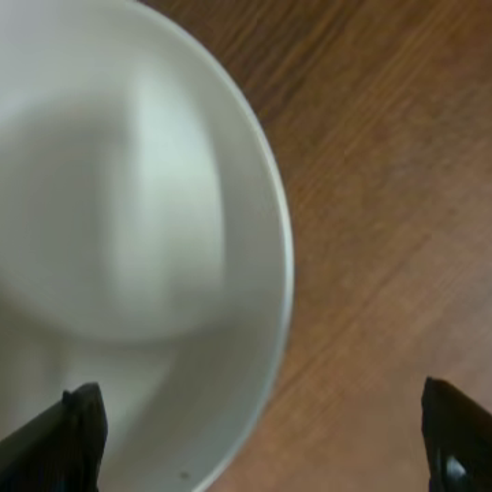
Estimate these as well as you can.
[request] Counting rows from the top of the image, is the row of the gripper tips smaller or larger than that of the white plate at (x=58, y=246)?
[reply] larger
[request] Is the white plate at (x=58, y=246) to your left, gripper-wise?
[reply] yep
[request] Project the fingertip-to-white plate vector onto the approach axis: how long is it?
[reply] ~12 cm
